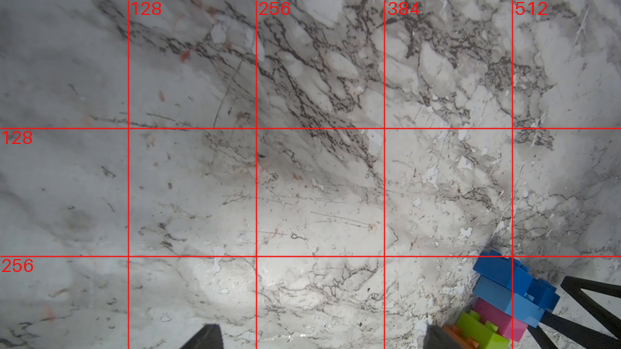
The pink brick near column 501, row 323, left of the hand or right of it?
Right.
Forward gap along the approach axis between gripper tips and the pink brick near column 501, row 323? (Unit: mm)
83 millimeters.
